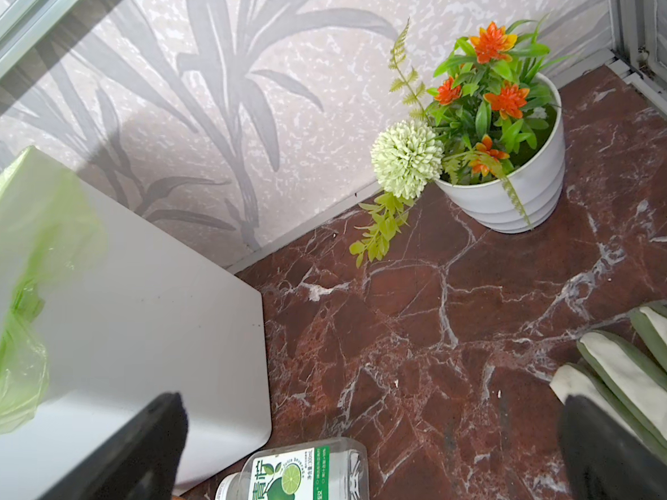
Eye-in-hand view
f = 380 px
**Which side of the white cap seen at (x=228, y=481) is its far side from the gripper, right or left, as the camera sees it?**
Left

**In the camera view, which side of the white cap seen at (x=228, y=481), left or right, faces toward the gripper?**
Right

